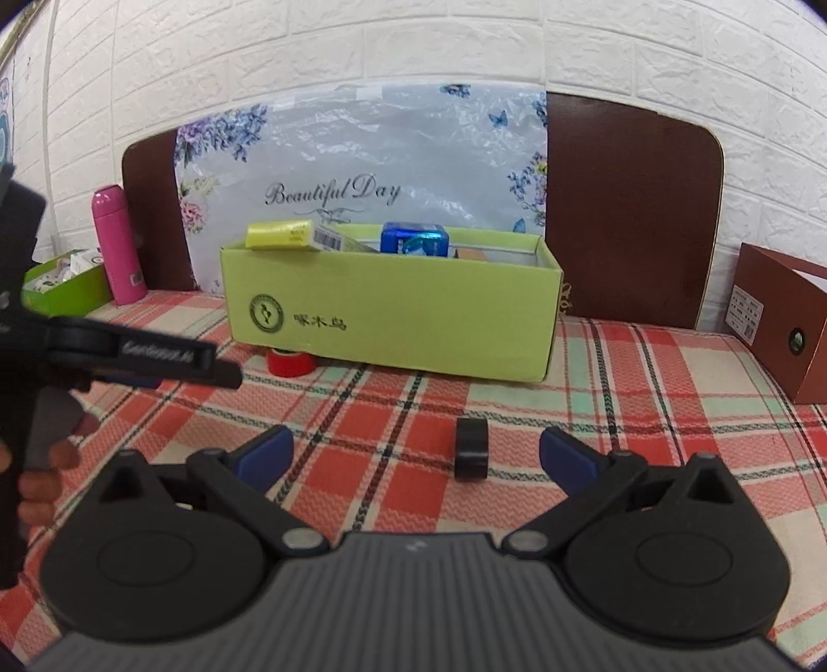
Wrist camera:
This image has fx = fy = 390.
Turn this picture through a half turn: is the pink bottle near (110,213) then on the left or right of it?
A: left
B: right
B

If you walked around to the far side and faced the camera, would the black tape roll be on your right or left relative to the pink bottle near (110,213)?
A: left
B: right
A

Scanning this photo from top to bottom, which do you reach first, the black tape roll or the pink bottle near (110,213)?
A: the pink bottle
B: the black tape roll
A

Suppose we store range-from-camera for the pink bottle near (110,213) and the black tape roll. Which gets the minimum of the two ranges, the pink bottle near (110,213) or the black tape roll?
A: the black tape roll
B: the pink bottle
A

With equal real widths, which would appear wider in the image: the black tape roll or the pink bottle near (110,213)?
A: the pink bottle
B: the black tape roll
B

